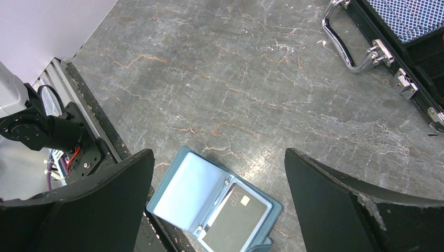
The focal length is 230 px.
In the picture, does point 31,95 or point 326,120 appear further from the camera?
point 31,95

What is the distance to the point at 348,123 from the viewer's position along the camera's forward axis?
269 mm

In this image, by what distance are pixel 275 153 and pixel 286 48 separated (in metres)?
0.156

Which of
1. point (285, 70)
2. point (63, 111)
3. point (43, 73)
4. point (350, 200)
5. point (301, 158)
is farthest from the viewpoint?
point (43, 73)

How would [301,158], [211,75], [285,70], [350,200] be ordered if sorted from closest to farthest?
[350,200] < [301,158] < [285,70] < [211,75]

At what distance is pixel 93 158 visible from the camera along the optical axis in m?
0.428

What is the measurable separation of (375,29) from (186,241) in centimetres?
36.0

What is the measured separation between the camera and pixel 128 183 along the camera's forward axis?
0.108 m

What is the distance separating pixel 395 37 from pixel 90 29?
2.293 feet

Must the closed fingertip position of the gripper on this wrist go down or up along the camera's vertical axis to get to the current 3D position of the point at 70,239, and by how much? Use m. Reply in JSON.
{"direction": "down", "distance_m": 0.017}

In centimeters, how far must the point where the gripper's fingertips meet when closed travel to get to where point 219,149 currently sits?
18.3

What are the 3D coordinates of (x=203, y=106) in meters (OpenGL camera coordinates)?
(-0.028, 0.033, -0.367)

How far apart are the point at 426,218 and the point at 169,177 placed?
28.2 cm

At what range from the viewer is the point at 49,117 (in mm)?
425

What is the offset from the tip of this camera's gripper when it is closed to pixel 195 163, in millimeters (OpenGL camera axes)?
(-33, -32, -148)

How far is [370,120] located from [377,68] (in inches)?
2.61

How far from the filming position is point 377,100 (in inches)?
10.33

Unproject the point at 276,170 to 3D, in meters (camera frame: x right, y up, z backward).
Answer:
(0.071, -0.056, -0.290)

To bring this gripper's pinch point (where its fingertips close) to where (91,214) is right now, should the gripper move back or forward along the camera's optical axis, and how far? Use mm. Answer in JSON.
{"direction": "back", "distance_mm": 71}

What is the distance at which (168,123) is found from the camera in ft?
1.275

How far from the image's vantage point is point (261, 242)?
0.882 ft

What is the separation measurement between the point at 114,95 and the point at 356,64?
0.439m

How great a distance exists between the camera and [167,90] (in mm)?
413

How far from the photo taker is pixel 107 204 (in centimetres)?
8.9

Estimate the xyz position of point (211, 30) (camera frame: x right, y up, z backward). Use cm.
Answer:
(-1.7, 17.3, -40.8)

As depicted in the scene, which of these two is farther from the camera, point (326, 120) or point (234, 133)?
point (234, 133)

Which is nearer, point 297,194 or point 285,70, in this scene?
point 297,194
